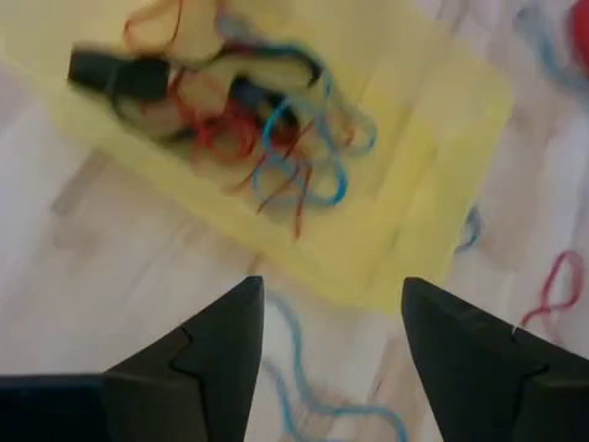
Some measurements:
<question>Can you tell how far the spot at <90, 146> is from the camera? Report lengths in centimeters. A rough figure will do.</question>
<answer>24 centimeters</answer>
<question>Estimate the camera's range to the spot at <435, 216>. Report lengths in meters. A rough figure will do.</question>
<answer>0.26 meters</answer>
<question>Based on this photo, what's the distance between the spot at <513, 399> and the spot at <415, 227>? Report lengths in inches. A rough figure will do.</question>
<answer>9 inches</answer>
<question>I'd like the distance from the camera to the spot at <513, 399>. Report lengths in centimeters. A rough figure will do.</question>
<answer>6 centimeters</answer>
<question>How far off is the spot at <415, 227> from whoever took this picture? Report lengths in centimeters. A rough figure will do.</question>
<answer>29 centimeters</answer>
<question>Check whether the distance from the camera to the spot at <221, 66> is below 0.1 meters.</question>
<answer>no</answer>
